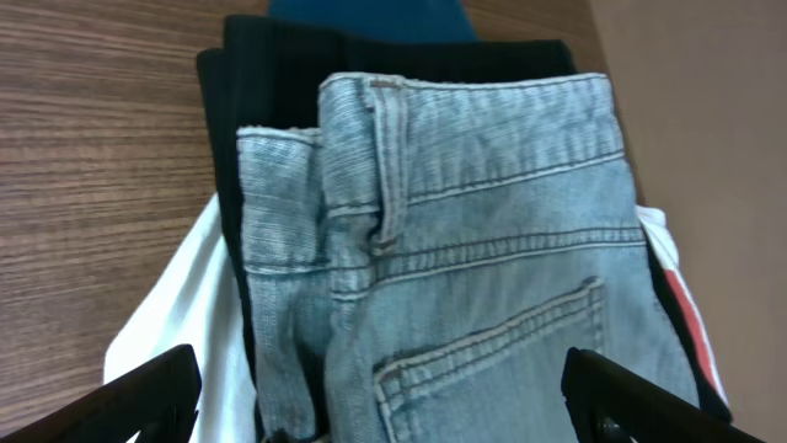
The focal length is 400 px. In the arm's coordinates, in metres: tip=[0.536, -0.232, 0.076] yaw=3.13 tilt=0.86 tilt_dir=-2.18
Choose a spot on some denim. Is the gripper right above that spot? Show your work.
Denim: pixel (446, 252)
Spot straight below the gripper: (318, 353)
Gap right in the picture ≈ 0.044 m
Gap up in the picture ≈ 0.036 m
Picture right, in the arm's axes = (cos(yaw), sin(yaw)) = (cos(3.13), sin(3.13)) = (-1.000, 0.012)
Picture up, in the arm's axes = (-sin(yaw), cos(yaw)) = (-0.012, -1.000)
Move = gap right × picture right + gap up × picture up = 0.044 × (-1.000, 0.012) + 0.036 × (-0.012, -1.000) = (-0.044, -0.035) m
Target = tip + move = (0.536, -0.232) + (-0.044, -0.035) = (0.492, -0.267) m
Distance to move = √((-0.044)² + (-0.035)²) = 0.056 m
Lined up (within 0.02 m)? 0.056 ≥ 0.02, so no
